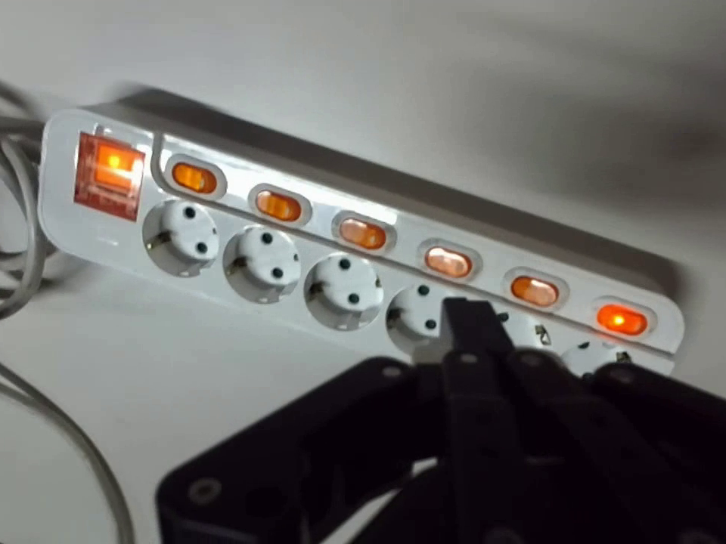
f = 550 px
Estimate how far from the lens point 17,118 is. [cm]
30.6 cm

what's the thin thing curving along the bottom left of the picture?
a grey cable

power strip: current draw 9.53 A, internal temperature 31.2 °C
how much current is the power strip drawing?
the power strip is drawing 9.53 A.

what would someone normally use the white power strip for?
it's used to plug several electrical devices into one wall outlet.

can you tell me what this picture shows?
a black robot gripper is held over a white power strip with round sockets and orange switches, lying on a pale surface with grey cable to the left.

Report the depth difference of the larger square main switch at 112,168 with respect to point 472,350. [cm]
13.4 cm

